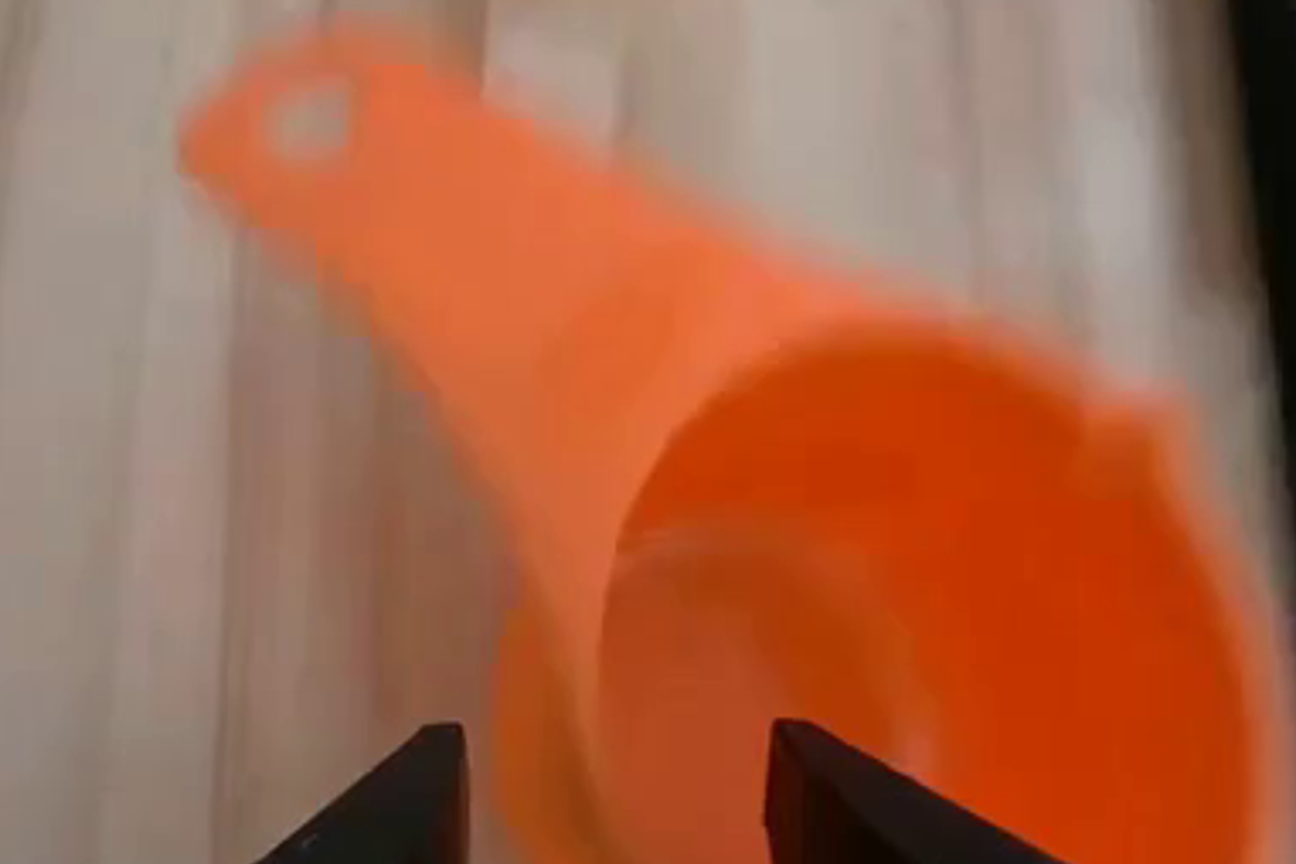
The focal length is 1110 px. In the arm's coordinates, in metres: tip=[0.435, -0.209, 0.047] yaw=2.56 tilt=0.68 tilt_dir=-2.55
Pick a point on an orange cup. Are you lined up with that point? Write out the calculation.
Orange cup: at (855, 522)
Spot straight below the gripper: (504, 792)
Gap right in the picture ≈ 0.044 m
Gap up in the picture ≈ 0.036 m
Picture right, in the arm's axes = (cos(yaw), sin(yaw)) = (cos(2.56), sin(2.56)) = (-0.836, 0.549)
Picture up, in the arm's axes = (-sin(yaw), cos(yaw)) = (-0.549, -0.836)
Move = gap right · picture right + gap up · picture up = 0.044 · (-0.836, 0.549) + 0.036 · (-0.549, -0.836) = (-0.057, -0.006) m
New position = tip + move = (0.435, -0.209) + (-0.057, -0.006) = (0.378, -0.215) m
Length of the move = √((-0.057)² + (-0.006)²) = 0.057 m
Lined up (within 0.02 m)? 0.057 ≥ 0.02, so no
